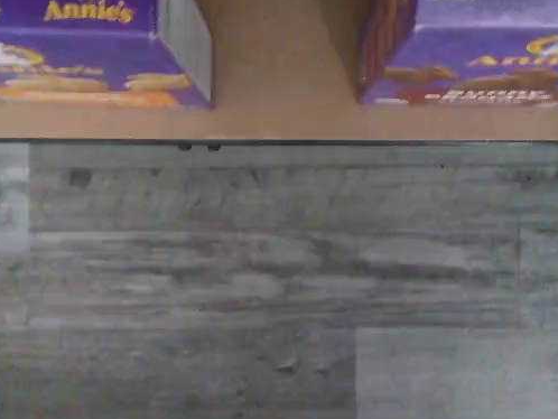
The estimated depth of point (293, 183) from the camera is 51.9 centimeters.
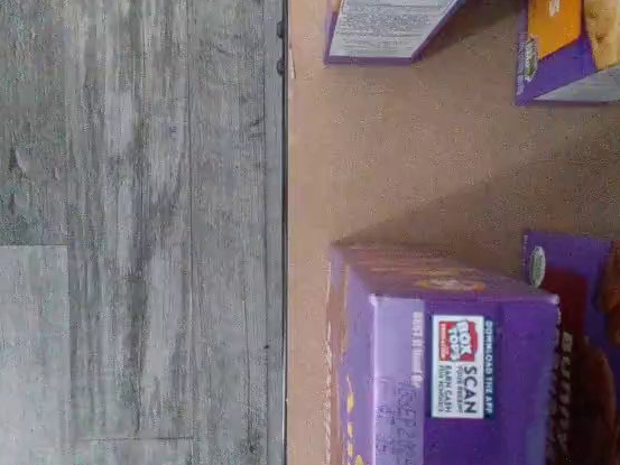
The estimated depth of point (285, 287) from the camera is 37.4 centimeters.
